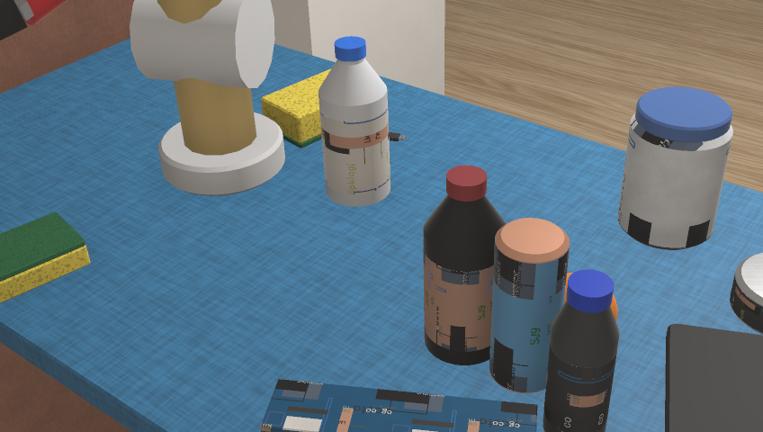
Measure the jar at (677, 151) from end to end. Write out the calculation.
Actual size ≈ 14.8 cm
Edges: (664, 248), (687, 88)
Size in pixels = sqrt((687 - 664)^2 + (248 - 88)^2) = 162 px
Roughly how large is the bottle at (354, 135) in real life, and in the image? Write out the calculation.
Actual size ≈ 17.1 cm
Edges: (350, 36), (357, 206)
Size in pixels = sqrt((357 - 350)^2 + (206 - 36)^2) = 170 px
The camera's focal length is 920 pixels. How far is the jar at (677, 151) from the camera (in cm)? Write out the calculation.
Depth = focal length * actual size / size in pixels = 920 * 14.8 / 162 = 84.0 cm
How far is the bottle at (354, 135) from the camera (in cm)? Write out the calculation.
Depth = focal length * actual size / size in pixels = 920 * 17.1 / 170 = 92.5 cm
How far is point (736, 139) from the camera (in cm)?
237.4
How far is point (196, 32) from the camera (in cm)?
88.1
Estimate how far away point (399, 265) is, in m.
0.86
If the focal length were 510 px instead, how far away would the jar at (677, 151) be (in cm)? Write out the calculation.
Depth = focal length * actual size / size in pixels = 510 * 14.8 / 162 = 46.6 cm
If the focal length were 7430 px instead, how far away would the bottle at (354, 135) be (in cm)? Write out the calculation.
Depth = focal length * actual size / size in pixels = 7430 * 17.1 / 170 = 747.4 cm
